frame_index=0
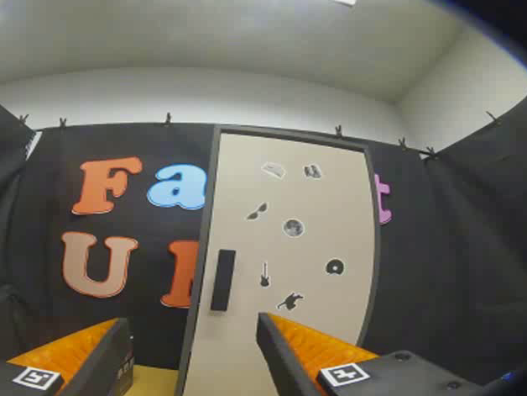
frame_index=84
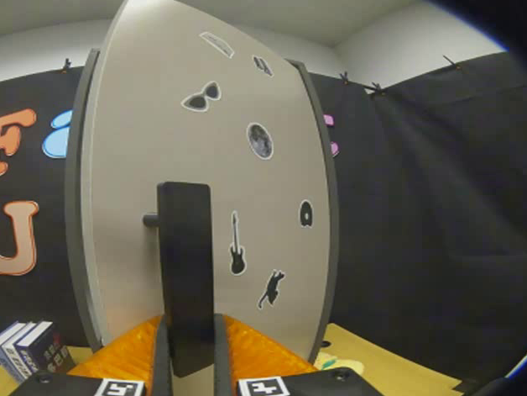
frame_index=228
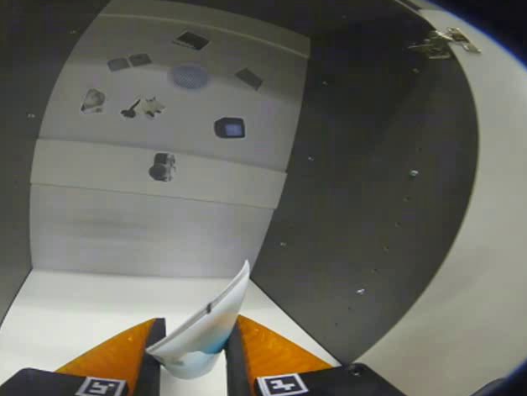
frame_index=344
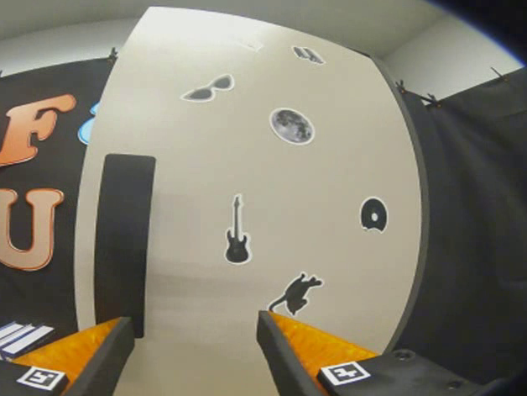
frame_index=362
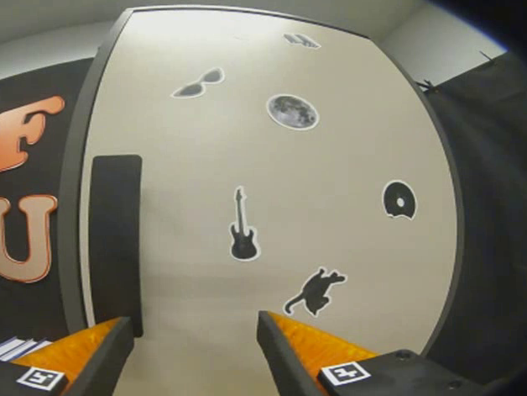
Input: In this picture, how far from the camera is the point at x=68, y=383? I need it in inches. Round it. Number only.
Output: 2
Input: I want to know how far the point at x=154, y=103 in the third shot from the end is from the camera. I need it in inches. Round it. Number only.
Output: 12
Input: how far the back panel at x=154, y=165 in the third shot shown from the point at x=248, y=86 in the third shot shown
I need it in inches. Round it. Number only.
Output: 7
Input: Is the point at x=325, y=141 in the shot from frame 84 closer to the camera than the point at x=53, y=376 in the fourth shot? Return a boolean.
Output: False
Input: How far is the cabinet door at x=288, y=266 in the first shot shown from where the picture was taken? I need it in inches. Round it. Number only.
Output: 22
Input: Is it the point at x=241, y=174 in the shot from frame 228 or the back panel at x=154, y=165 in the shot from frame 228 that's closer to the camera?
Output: back panel at x=154, y=165 in the shot from frame 228
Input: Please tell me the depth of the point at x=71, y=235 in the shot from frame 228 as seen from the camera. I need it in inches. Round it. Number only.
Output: 11
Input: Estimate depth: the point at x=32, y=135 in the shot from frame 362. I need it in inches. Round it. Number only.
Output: 25
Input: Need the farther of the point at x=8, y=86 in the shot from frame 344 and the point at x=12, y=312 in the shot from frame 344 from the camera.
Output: point at x=8, y=86 in the shot from frame 344
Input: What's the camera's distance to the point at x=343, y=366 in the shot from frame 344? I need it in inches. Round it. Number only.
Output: 3
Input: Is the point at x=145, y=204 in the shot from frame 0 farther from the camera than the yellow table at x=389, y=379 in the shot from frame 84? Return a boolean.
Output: True
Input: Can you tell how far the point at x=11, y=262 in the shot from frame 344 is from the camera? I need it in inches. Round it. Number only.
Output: 23
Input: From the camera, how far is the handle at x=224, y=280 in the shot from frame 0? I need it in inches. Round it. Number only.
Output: 20
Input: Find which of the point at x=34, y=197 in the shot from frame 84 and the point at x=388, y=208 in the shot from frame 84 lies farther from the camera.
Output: point at x=388, y=208 in the shot from frame 84
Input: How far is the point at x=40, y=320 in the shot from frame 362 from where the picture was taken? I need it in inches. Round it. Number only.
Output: 22
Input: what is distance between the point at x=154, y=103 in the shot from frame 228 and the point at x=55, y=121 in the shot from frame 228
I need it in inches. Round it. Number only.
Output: 5
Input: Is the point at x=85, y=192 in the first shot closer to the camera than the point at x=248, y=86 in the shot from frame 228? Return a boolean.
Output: False
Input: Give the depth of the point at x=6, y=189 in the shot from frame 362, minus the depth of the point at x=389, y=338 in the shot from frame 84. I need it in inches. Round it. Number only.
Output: -17
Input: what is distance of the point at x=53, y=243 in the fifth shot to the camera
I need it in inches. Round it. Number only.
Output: 24
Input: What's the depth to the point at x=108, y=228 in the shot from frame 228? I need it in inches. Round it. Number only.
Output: 12
